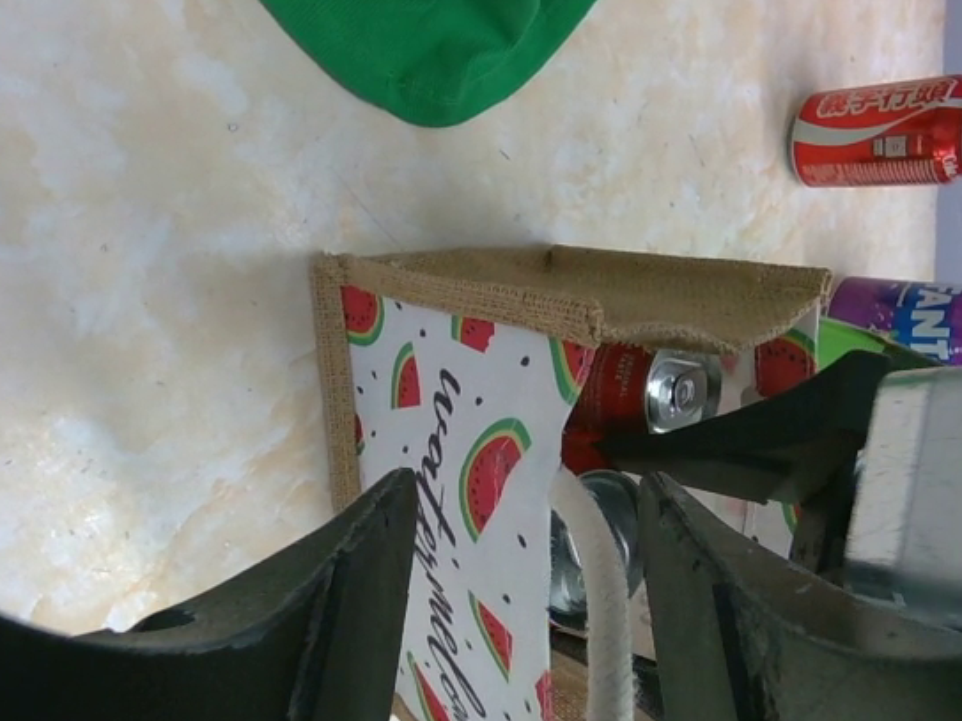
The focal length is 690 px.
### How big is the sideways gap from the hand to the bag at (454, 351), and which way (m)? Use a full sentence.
The left/right gap between the gripper fingers and the bag at (454, 351) measures 0.024 metres to the left.

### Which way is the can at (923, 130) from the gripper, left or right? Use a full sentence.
The can at (923, 130) lies to the gripper's right.

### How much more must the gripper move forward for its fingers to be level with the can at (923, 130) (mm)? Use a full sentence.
In the gripper's forward direction, the gap from the tips to the can at (923, 130) measures 317 millimetres.

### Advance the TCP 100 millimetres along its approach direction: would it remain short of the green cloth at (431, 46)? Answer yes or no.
Yes.

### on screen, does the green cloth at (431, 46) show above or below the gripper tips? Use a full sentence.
In the frame, the green cloth at (431, 46) is above the gripper tips.

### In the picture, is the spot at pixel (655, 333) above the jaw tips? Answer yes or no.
Yes.

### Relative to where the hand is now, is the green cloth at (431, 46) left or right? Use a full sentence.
Relative to the end effector, the green cloth at (431, 46) falls on the left.

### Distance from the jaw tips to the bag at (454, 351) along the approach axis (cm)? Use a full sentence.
Depth-wise, along the approach, the bag at (454, 351) lies in front of the fingers by 7.5 centimetres.

